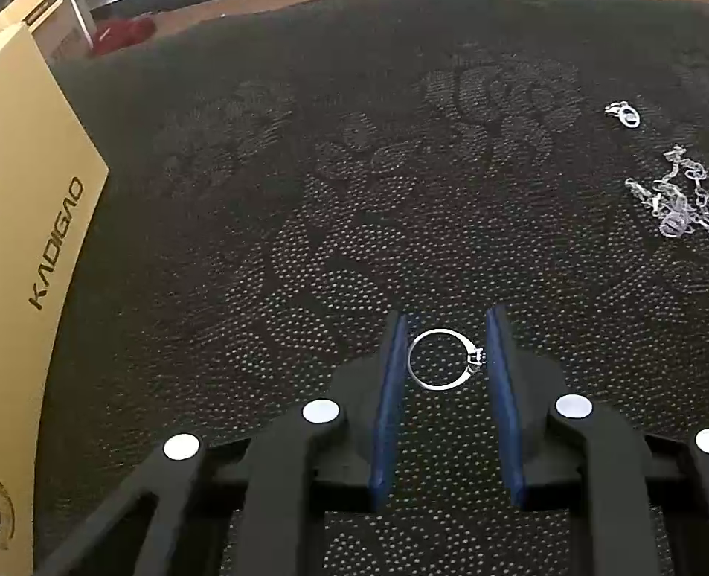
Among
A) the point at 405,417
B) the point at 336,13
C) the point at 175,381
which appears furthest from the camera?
the point at 336,13

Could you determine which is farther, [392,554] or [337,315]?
[337,315]

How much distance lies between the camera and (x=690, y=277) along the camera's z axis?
0.155 meters

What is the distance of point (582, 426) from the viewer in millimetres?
70

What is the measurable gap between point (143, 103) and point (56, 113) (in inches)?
3.75

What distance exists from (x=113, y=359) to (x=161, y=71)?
21.7 centimetres

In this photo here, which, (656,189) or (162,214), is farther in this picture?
(162,214)

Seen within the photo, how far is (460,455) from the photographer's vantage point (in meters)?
0.145

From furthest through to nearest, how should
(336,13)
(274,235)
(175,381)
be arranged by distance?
1. (336,13)
2. (274,235)
3. (175,381)

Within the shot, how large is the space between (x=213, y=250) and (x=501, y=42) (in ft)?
0.690

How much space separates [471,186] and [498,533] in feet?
0.476

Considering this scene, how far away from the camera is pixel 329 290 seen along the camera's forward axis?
184 millimetres

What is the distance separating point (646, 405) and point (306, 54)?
270 mm

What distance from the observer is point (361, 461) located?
0.073 metres

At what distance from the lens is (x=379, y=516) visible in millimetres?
141

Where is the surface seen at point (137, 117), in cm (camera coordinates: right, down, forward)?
(-15.0, -10.5, 26.6)

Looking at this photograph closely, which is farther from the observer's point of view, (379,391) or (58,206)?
(58,206)

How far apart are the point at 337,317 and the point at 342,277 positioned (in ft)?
0.058

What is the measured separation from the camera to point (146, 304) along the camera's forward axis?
0.640 ft

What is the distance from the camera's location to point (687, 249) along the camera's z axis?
6.33 inches

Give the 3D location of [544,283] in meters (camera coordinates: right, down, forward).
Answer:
(0.074, 0.000, 0.169)

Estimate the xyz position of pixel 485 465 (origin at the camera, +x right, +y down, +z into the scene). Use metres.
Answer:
(0.041, 0.061, 0.142)

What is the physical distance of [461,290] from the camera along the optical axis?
174mm
